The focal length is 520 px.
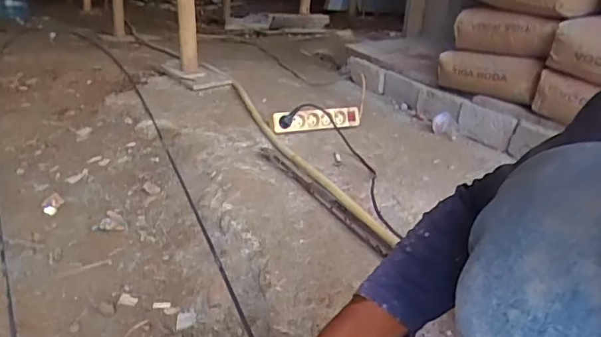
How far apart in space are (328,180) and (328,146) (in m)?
0.218

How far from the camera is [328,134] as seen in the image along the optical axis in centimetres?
145.0

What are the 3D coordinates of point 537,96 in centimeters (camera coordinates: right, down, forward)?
(59.7, -18.2, 131.6)

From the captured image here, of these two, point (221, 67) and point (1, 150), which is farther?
point (221, 67)

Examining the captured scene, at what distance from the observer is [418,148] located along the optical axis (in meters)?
1.453

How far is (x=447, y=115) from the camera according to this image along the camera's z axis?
154.9cm

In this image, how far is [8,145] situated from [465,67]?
1296 millimetres

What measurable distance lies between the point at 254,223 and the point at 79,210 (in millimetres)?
448

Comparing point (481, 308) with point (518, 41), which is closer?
point (481, 308)

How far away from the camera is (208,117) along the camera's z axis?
1504 mm

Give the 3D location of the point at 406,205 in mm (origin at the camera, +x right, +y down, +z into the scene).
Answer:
(229, 80, 1127)

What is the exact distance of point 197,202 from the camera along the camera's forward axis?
1.097 m

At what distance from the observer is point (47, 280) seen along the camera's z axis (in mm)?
910

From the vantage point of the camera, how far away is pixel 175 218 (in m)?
1.078

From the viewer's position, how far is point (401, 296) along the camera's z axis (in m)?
0.457

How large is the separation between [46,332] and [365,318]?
23.57 inches

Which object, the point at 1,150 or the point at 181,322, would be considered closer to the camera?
the point at 181,322

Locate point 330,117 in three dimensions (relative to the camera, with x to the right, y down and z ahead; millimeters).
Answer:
(85, -147, 1494)

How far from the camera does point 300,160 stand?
1.288 metres

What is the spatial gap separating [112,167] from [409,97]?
977mm

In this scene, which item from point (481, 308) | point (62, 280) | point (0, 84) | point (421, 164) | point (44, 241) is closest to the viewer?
point (481, 308)

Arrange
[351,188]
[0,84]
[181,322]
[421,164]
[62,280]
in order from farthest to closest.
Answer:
[0,84], [421,164], [351,188], [62,280], [181,322]

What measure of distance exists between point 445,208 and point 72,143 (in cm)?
123.4
